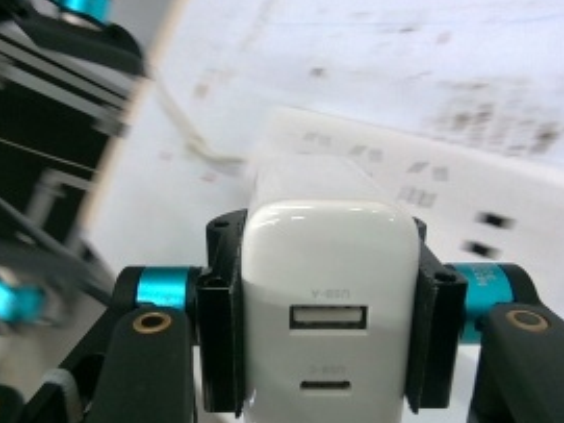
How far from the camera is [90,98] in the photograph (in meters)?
2.063

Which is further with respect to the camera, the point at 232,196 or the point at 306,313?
the point at 232,196

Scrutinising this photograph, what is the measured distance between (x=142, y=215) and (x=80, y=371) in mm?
430

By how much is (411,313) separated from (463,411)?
6.26 inches

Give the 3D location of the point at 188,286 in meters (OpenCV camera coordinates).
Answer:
(-0.018, 0.014, 0.085)

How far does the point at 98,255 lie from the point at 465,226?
0.447m

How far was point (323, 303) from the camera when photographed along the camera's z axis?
80 millimetres

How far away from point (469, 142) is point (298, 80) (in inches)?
6.35

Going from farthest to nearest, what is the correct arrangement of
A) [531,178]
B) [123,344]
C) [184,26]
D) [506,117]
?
[184,26], [506,117], [531,178], [123,344]

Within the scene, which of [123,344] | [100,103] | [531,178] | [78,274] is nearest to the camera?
[123,344]

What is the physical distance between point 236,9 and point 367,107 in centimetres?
24.1

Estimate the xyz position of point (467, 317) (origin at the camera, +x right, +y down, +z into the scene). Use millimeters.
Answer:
(34, 20, 85)

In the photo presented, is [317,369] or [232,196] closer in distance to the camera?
[317,369]

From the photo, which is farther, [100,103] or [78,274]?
[100,103]

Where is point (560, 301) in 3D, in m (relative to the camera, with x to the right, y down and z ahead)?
(0.115, 0.037, 0.190)

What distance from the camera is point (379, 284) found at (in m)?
0.080

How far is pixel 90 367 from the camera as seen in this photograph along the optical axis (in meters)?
0.071

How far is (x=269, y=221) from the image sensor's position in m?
0.077

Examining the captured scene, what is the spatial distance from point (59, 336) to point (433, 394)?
2.529m

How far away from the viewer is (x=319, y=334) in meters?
0.082

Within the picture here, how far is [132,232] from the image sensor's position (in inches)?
19.14

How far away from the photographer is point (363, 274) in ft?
0.260

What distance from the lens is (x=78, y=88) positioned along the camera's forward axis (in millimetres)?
2024
